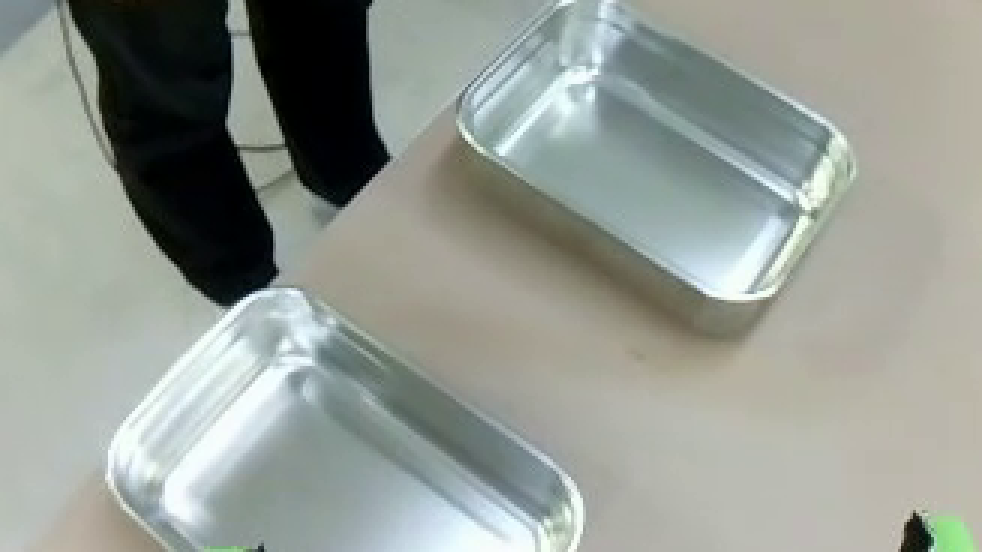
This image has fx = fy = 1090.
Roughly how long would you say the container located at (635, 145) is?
188 millimetres
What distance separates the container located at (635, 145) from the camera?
600 millimetres
